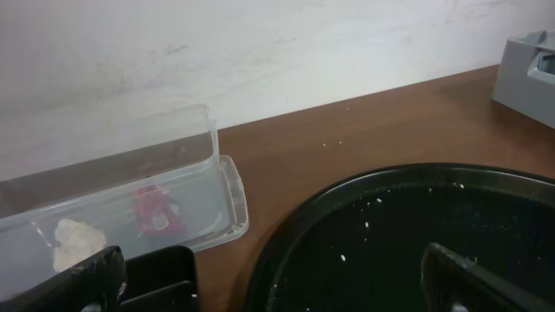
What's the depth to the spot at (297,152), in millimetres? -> 496 mm
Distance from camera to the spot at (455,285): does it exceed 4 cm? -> Yes
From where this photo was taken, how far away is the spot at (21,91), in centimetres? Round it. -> 51 cm
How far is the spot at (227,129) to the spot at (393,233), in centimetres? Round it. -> 40 cm
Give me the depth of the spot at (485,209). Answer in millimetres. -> 323 mm
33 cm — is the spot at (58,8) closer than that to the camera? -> No
